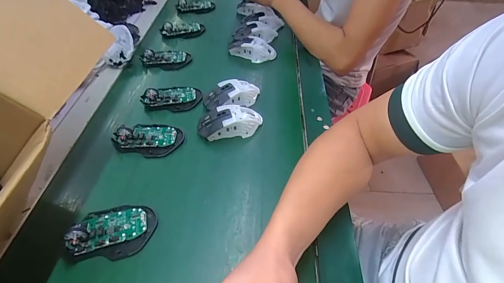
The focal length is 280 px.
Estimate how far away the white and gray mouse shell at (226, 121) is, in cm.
50.9
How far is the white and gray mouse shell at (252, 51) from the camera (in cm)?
67.8
